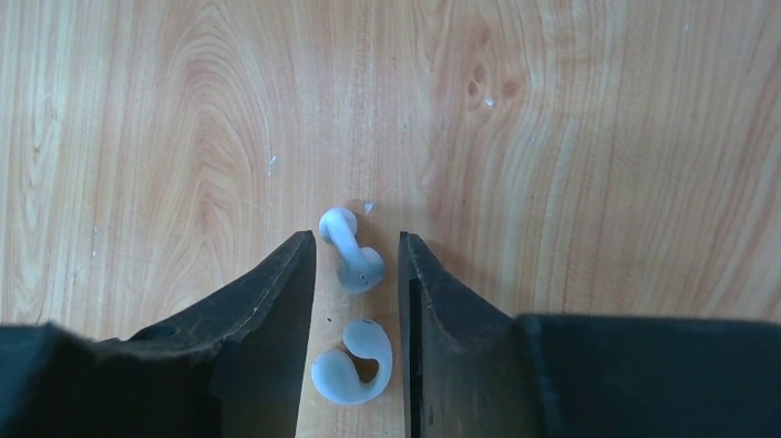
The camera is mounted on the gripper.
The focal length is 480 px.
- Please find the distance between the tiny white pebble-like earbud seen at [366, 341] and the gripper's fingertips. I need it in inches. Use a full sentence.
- The gap from the gripper tips to the tiny white pebble-like earbud seen at [366, 341] is around 1.2 inches.
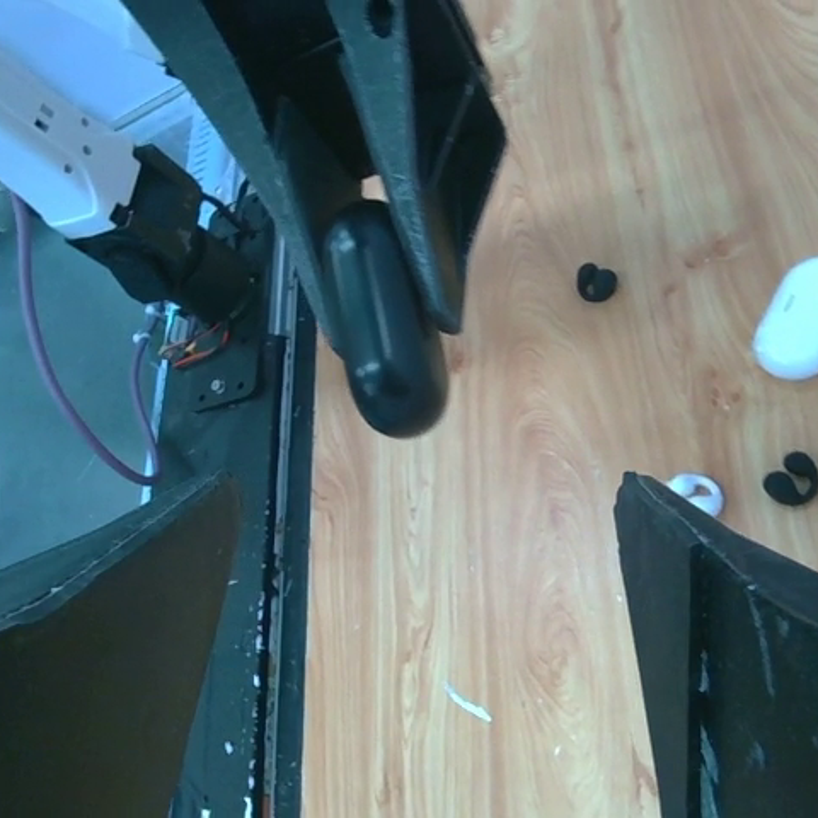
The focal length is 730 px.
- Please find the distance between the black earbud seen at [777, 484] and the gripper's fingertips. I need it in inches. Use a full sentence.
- The gap from the gripper tips to the black earbud seen at [777, 484] is around 10.5 inches.
